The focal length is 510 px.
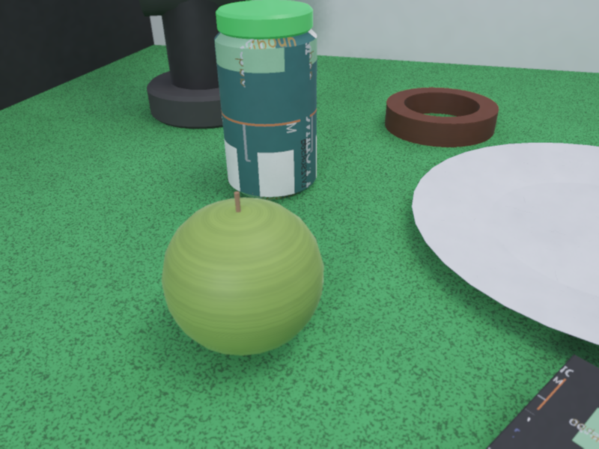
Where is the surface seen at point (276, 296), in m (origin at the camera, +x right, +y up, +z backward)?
(-0.010, -0.032, -0.232)

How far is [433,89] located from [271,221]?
39.3cm

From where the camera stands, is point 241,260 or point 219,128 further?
point 219,128

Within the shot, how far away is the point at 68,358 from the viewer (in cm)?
27.2

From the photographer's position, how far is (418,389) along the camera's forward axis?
0.822 ft

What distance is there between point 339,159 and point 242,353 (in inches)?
10.50

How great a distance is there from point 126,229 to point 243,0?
272 mm

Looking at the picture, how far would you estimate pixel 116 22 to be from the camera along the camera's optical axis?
30.63 inches

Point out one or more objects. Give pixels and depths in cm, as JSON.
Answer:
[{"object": "jar", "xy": [268, 96], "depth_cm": 36.2}]

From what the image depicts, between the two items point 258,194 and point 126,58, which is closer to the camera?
point 258,194

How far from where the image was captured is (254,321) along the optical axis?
23.2 centimetres

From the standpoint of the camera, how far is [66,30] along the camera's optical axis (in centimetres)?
68.4

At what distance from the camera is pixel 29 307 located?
306 mm

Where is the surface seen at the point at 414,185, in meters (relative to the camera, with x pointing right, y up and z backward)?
(0.096, 0.032, -0.429)

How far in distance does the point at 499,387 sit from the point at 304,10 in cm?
26.6

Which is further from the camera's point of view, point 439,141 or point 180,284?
point 439,141

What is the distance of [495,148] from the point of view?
455mm

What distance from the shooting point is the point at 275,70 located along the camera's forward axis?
35.4 cm
